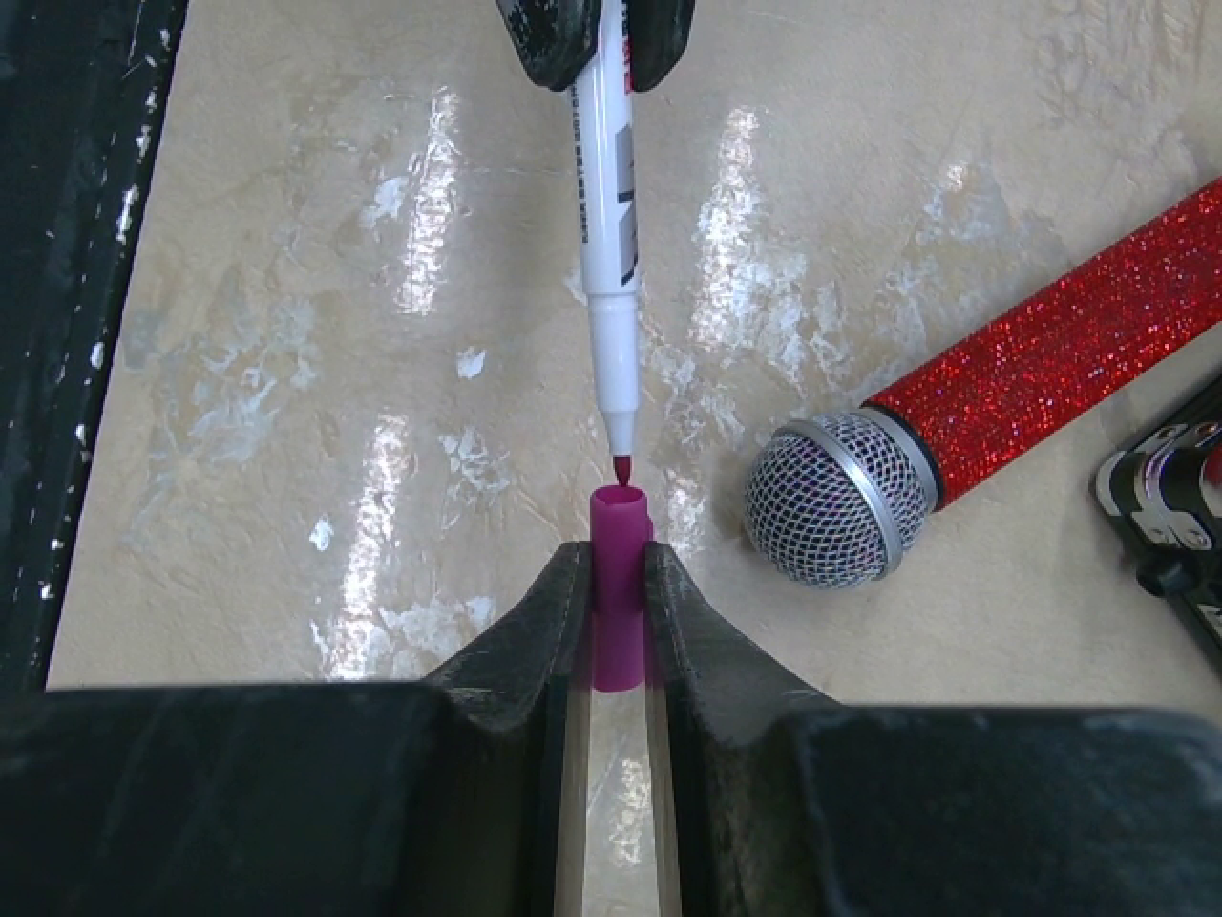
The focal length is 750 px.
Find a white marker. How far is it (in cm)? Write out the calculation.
Pixel: (600, 94)
Opposite edges: (599, 37), (615, 455)
Apparent span = sqrt((615 - 599)**2 + (455 - 37)**2) = 418 px
Physical span ~ 6.7 cm
Distance from the camera = focal length * physical span / apparent span = 750 * 6.7 / 418 = 12.0 cm
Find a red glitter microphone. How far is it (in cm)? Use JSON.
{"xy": [846, 486], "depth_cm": 19.5}
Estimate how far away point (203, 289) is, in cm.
23.1
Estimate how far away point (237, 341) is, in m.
0.23
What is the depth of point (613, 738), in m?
0.23
